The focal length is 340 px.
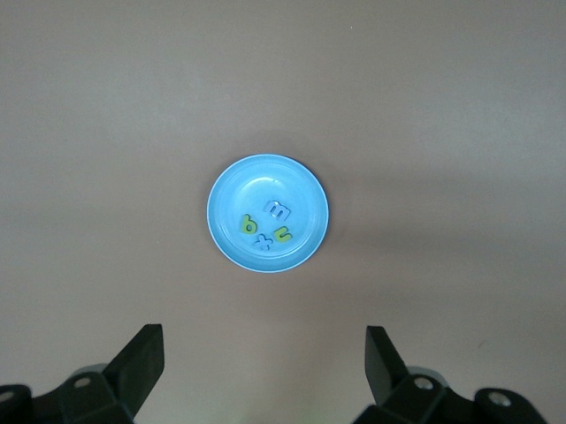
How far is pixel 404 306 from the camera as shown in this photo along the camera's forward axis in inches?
24.46

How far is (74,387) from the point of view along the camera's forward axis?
102 mm

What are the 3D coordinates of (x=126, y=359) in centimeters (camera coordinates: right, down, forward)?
(-5.5, 5.0, 11.9)

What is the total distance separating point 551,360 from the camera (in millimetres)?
638

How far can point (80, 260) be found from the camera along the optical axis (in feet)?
2.022

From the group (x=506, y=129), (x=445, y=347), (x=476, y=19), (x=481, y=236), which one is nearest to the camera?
(x=476, y=19)

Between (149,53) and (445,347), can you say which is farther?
(445,347)

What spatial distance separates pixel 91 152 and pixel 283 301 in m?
0.420

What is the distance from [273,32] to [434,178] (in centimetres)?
35.1

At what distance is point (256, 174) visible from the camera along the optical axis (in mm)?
569

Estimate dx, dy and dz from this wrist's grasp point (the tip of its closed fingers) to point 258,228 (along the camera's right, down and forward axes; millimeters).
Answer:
(-36, -41, 426)

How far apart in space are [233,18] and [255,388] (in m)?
0.657

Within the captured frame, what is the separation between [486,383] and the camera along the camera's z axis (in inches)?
25.69

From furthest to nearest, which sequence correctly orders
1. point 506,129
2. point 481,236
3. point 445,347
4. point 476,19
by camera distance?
point 445,347 → point 481,236 → point 506,129 → point 476,19

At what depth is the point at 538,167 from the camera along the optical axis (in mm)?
564

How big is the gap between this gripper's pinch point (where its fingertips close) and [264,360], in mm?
534

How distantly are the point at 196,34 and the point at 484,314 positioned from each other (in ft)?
2.264

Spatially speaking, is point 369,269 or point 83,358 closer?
point 369,269

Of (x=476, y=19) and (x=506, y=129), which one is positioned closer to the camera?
(x=476, y=19)

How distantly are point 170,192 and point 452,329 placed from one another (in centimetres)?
56.6

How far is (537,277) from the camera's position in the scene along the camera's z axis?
1.981ft

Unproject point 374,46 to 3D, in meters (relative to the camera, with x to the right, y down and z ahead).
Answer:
(0.138, -0.264, 0.529)

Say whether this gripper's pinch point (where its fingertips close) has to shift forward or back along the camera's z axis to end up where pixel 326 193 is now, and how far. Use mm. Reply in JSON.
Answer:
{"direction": "forward", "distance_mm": 415}

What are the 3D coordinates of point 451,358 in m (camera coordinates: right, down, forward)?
(0.313, 0.269, 0.642)

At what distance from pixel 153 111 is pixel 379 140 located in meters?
0.373

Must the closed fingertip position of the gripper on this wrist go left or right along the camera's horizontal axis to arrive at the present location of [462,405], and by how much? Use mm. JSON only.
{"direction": "right", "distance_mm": 63}

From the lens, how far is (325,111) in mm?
552
